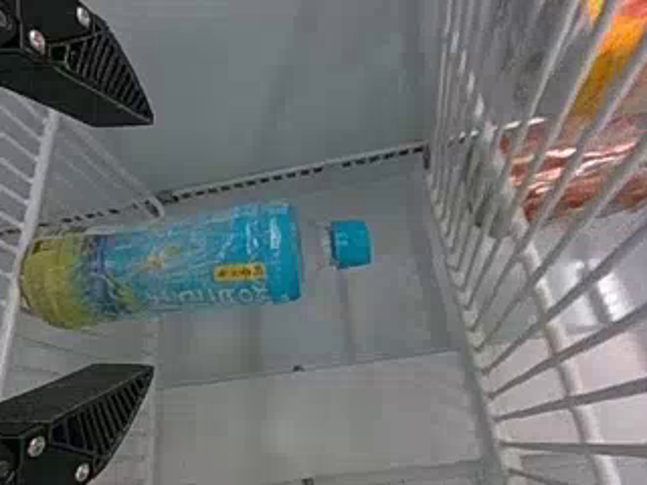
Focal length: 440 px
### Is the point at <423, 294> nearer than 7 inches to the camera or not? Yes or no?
No

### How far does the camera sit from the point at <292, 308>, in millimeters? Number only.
427

